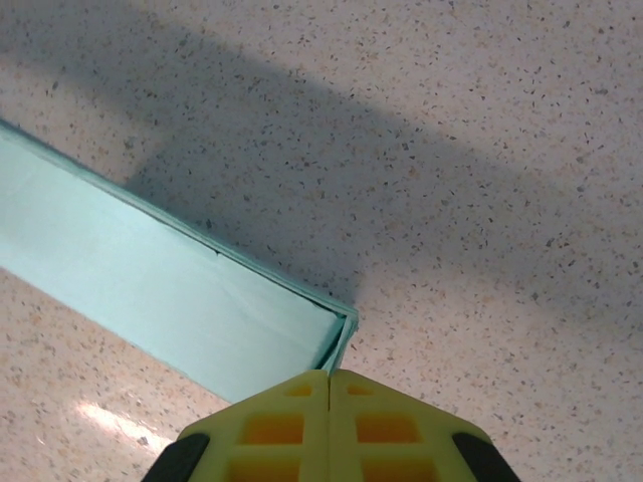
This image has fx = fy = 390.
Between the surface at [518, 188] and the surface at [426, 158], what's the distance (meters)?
0.056 metres
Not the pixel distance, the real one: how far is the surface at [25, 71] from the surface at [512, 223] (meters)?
0.315 metres
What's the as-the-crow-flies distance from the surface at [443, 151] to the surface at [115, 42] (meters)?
0.217 metres
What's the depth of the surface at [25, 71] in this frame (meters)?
0.249 metres
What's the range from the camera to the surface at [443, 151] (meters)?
0.230 metres
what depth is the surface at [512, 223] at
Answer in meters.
0.223 metres
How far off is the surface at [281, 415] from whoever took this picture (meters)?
0.071 metres
